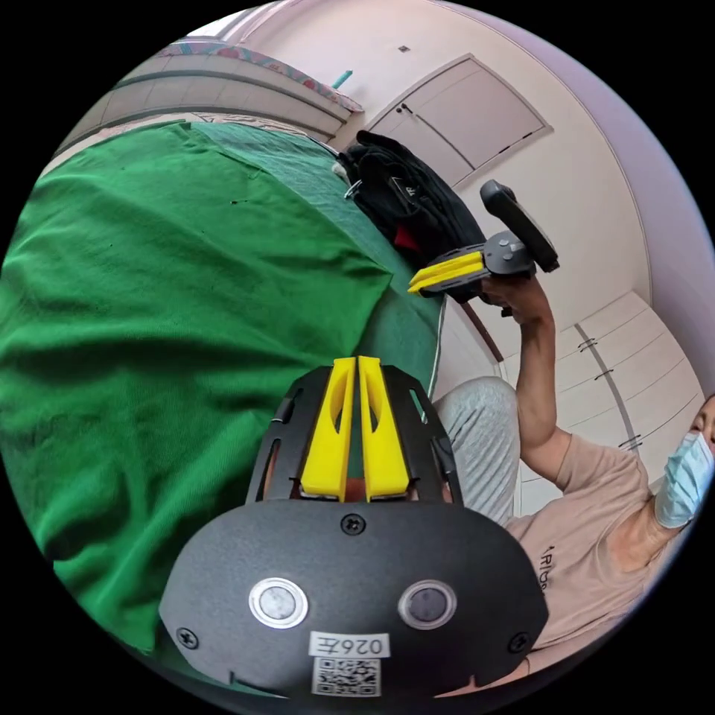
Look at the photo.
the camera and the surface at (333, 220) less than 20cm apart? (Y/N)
N.
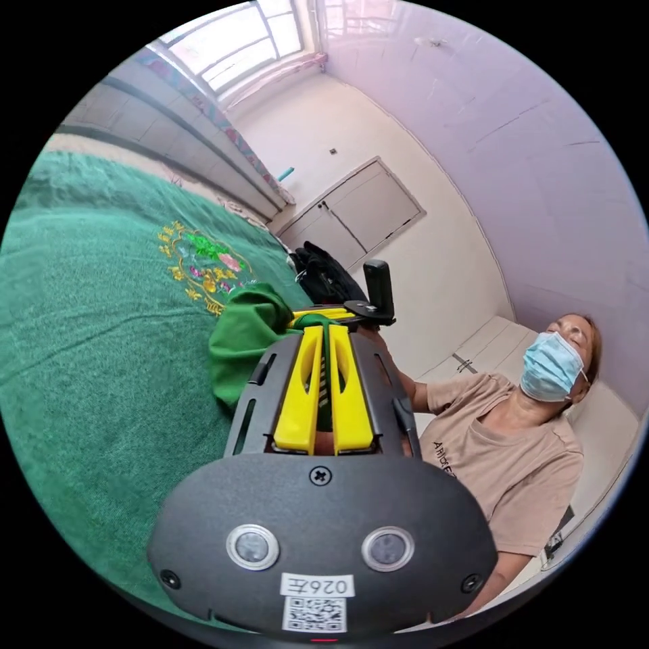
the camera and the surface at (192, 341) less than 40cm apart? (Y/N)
Y.
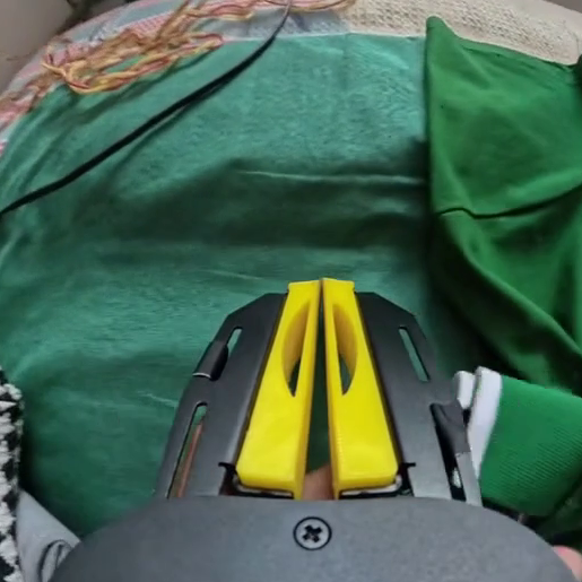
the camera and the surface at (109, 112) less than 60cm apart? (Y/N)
Y.
